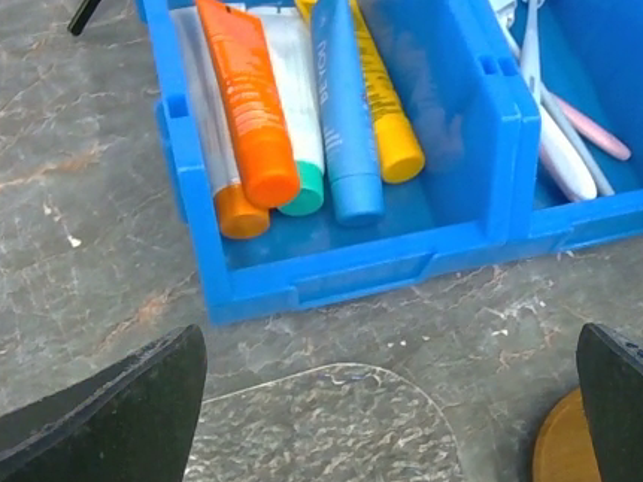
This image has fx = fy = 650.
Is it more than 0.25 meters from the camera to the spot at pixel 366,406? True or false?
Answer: true
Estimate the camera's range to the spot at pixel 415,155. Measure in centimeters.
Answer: 37.0
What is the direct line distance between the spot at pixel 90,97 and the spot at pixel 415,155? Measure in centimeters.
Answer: 19.7
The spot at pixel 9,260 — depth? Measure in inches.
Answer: 13.9
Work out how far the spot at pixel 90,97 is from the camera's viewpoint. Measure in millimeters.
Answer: 404
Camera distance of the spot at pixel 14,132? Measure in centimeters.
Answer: 38.8
